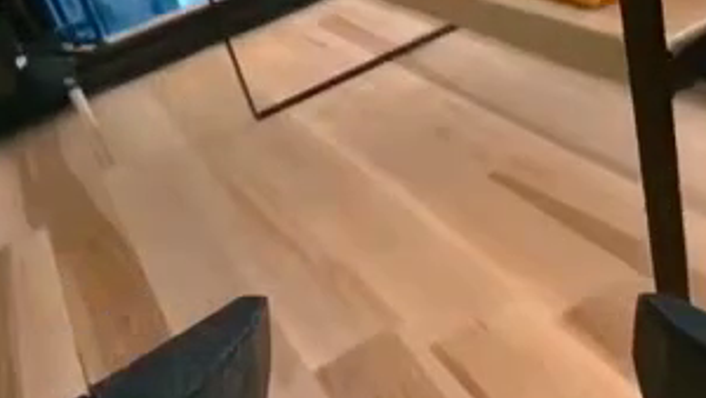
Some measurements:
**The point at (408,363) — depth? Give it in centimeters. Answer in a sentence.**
The distance from the camera to the point at (408,363) comes out to 30.7 cm.

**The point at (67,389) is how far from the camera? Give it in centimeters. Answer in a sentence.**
From the lens, the point at (67,389) is about 35.5 cm away.

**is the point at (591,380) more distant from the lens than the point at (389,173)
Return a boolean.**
false

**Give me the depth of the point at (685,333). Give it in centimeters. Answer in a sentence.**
In camera coordinates, the point at (685,333) has a depth of 8.8 cm.

